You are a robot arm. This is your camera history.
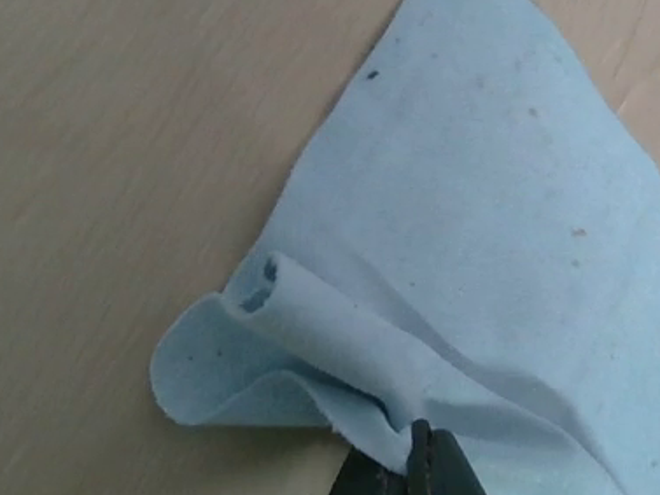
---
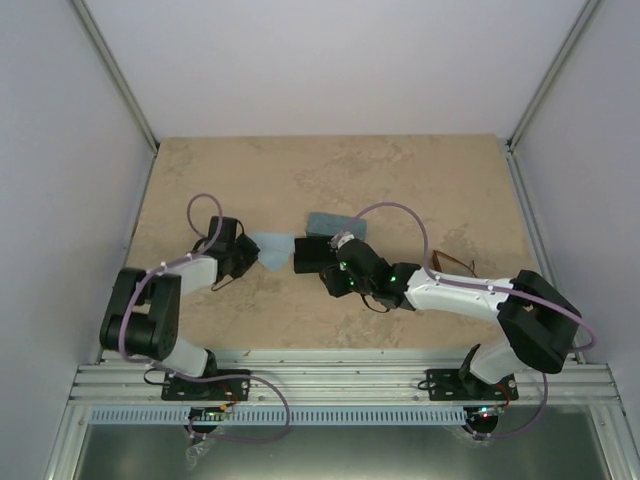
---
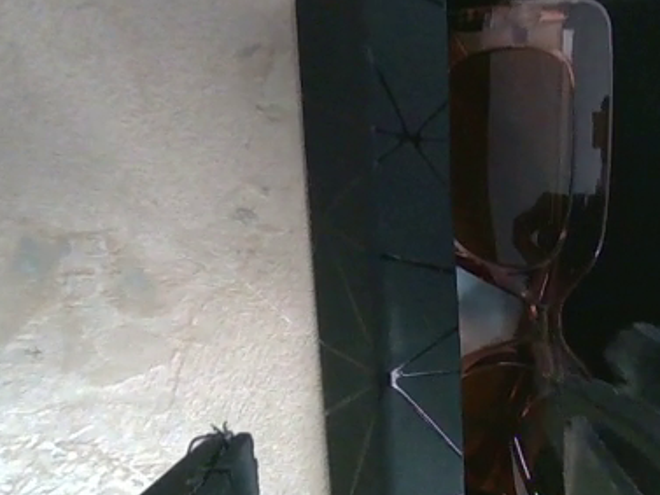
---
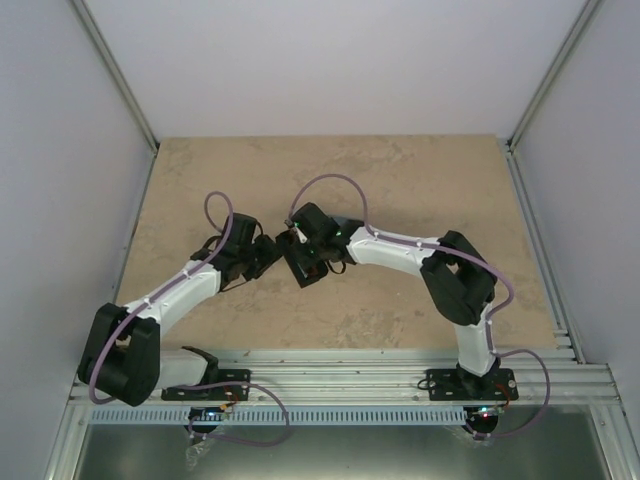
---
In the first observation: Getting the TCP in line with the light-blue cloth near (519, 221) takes 18 mm right and 23 mm up.
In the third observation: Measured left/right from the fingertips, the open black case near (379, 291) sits 6 mm left.
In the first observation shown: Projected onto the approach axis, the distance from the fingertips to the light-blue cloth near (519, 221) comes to 31 mm.
